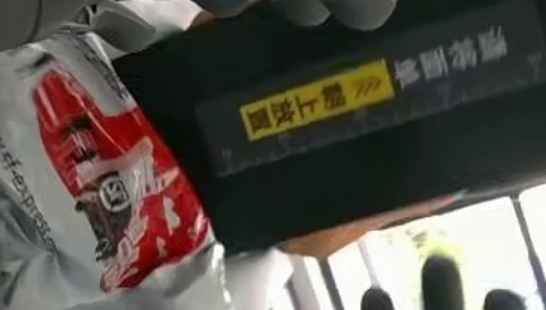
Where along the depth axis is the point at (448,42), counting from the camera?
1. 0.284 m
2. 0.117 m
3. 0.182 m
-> 1. 0.284 m
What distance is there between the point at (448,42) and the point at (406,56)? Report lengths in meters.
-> 0.019 m
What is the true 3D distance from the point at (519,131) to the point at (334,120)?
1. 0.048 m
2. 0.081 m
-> 2. 0.081 m
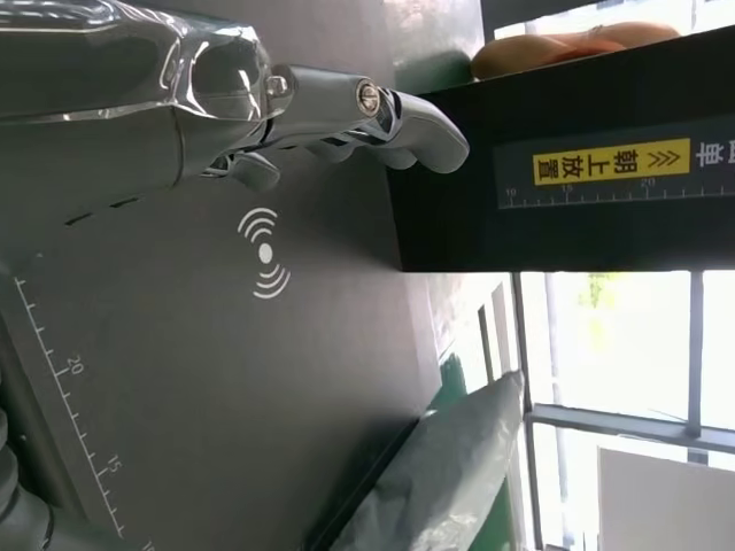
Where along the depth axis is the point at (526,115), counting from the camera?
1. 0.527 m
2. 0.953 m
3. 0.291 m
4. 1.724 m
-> 3. 0.291 m
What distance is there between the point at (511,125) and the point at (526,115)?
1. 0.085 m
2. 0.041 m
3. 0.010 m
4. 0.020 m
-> 3. 0.010 m
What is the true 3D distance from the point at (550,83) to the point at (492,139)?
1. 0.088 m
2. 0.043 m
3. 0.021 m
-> 2. 0.043 m
